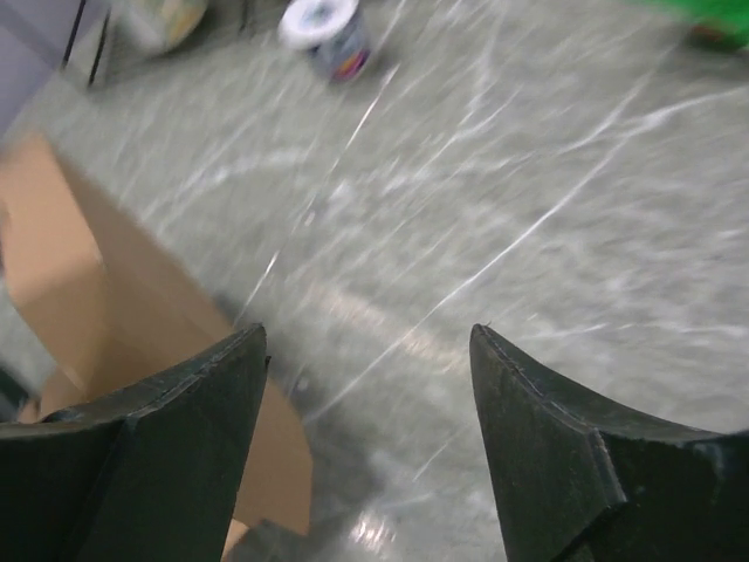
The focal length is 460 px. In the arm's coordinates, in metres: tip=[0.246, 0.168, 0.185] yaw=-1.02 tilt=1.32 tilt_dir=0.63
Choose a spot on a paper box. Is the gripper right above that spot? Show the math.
Paper box: at (112, 307)
Where the gripper would land: (460, 414)
Gap right in the image ≈ -0.082 m
Gap up in the image ≈ 0.009 m
Image right, in the arm's axes = (cos(yaw), sin(yaw)) = (cos(-1.02), sin(-1.02)) = (0.523, -0.852)
Image up, in the arm's axes = (-sin(yaw), cos(yaw)) = (0.852, 0.523)
Move = gap right × image right + gap up × image up = -0.082 × (0.523, -0.852) + 0.009 × (0.852, 0.523) = (-0.035, 0.075) m
Goal = tip + move = (0.246, 0.168) + (-0.035, 0.075) = (0.211, 0.243) m
Distance to move = √((-0.035)² + 0.075²) = 0.083 m
Lined up (within 0.02 m)? 0.083 ≥ 0.02, so no
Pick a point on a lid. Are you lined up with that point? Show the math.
Lid: at (310, 22)
Where the gripper would land: (460, 414)
Gap right in the image ≈ -0.097 m
Gap up in the image ≈ 0.329 m
Image right, in the arm's axes = (cos(yaw), sin(yaw)) = (cos(-1.02), sin(-1.02)) = (0.523, -0.852)
Image up, in the arm's axes = (-sin(yaw), cos(yaw)) = (0.852, 0.523)
Move = gap right × image right + gap up × image up = -0.097 × (0.523, -0.852) + 0.329 × (0.852, 0.523) = (0.230, 0.255) m
Goal = tip + move = (0.246, 0.168) + (0.230, 0.255) = (0.476, 0.423) m
Distance to move = √(0.230² + 0.255²) = 0.343 m
Lined up (within 0.02 m)? 0.343 ≥ 0.02, so no
